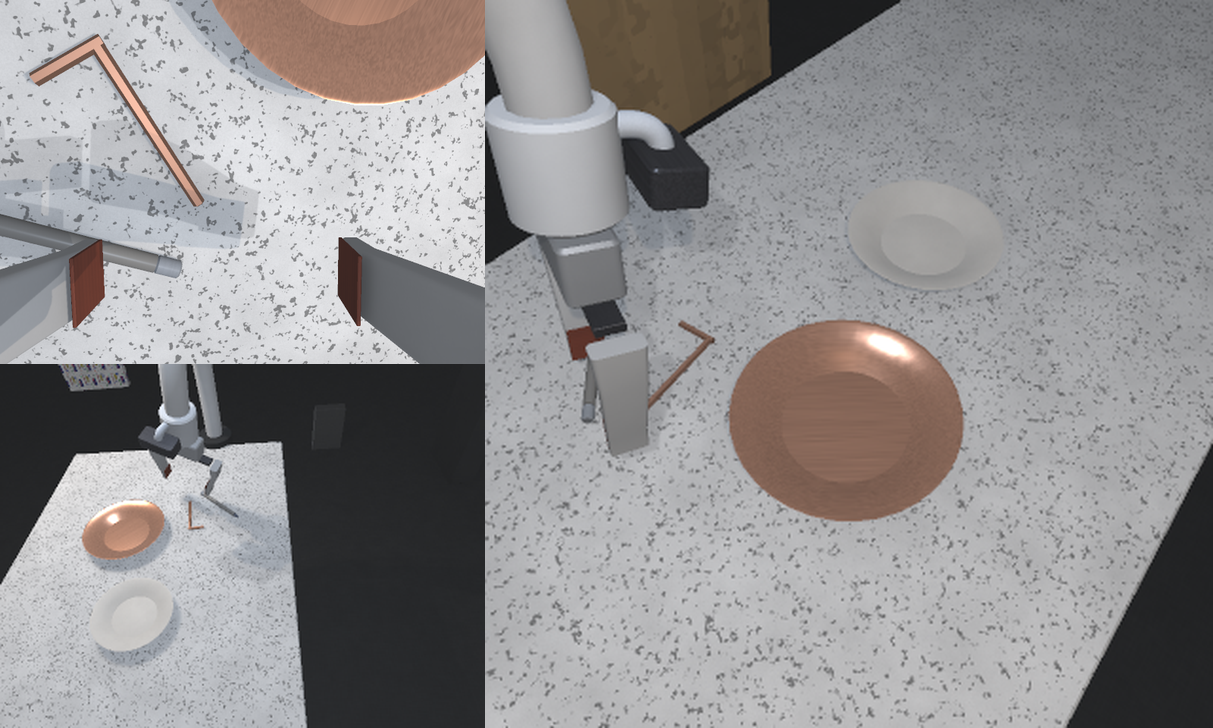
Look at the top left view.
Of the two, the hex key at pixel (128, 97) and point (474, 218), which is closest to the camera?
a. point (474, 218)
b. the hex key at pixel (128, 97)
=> b
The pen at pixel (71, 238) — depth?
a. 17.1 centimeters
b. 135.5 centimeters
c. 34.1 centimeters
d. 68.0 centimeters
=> a
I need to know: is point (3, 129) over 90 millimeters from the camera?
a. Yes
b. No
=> a
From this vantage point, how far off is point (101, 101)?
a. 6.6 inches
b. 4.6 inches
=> a
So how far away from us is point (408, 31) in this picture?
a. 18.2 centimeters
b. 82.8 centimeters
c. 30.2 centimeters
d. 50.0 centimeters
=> a
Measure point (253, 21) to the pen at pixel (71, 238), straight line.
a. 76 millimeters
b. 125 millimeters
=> b
